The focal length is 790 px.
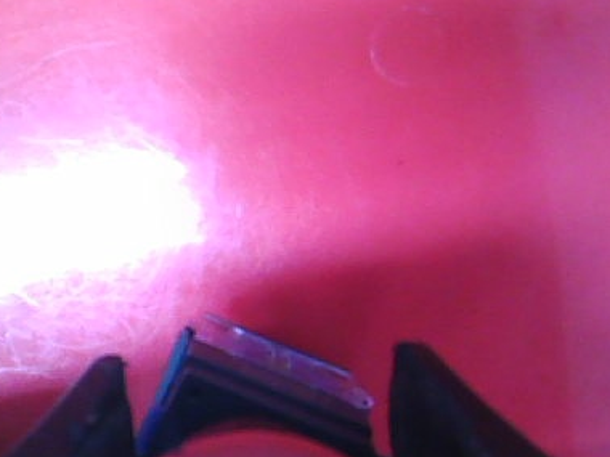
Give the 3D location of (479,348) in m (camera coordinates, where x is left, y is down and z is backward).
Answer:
(-0.036, 0.025, -0.170)

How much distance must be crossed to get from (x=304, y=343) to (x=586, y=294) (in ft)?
0.20

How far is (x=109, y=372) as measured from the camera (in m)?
0.11

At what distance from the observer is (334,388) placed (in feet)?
0.33

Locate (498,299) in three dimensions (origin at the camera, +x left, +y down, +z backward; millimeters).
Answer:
(-40, 15, -169)

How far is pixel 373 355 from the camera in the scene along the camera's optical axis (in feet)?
0.55

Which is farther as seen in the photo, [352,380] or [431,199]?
[431,199]

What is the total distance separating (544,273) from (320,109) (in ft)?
0.19

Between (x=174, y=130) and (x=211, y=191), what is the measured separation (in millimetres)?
15

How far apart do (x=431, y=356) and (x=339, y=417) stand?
1.20 inches

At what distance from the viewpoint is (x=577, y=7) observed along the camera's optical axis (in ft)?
0.54

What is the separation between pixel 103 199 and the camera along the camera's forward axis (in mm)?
163

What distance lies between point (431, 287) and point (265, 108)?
0.05m

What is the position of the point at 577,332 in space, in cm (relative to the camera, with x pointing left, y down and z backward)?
(-5.6, 2.2, -17.1)

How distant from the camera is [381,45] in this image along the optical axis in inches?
6.45

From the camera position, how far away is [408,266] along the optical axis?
0.17 m

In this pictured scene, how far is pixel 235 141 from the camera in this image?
163 mm

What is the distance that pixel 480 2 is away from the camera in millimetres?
164

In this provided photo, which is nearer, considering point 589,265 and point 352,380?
point 352,380

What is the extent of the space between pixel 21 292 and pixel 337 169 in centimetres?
7.1

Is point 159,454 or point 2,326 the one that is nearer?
point 159,454
